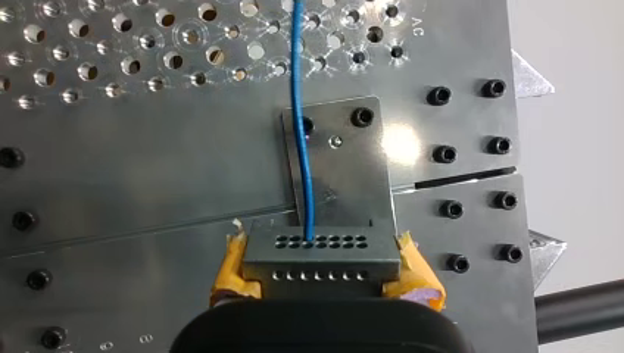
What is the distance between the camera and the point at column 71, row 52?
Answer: approx. 20.9 cm
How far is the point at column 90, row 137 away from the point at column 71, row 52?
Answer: approx. 4.0 cm
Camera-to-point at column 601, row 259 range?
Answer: approx. 29.8 cm
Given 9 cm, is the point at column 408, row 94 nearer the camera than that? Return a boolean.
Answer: false
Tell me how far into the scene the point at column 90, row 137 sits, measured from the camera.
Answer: approx. 21.4 cm
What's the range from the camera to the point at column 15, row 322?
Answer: approx. 22.0 cm
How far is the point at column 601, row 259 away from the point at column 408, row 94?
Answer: approx. 18.6 cm
